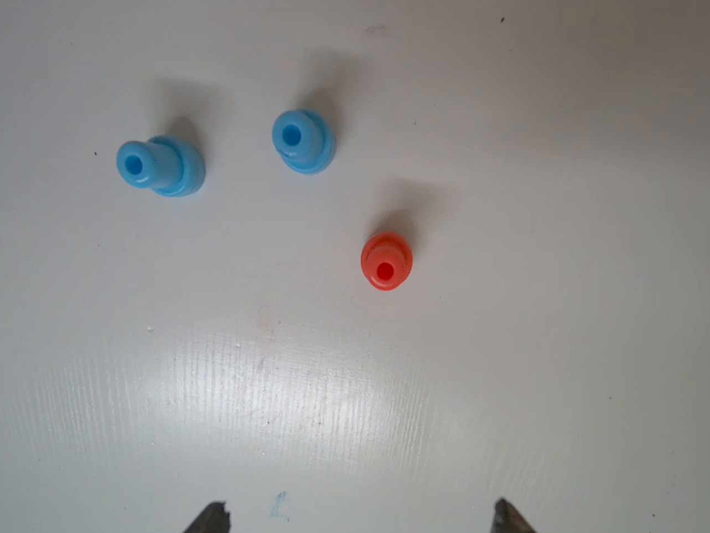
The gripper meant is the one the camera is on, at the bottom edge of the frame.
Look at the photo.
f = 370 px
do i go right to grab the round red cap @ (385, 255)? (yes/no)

Yes

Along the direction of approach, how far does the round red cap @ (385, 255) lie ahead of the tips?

~10.1 cm

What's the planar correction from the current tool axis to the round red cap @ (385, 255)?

Right 1.1 cm / up 3.5 cm

